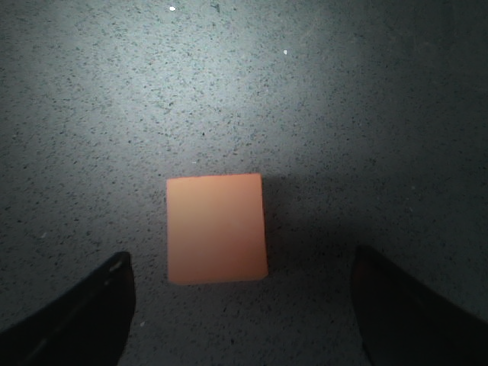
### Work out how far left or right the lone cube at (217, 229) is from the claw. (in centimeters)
left by 1.8

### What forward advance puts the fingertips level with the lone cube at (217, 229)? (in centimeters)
10.1

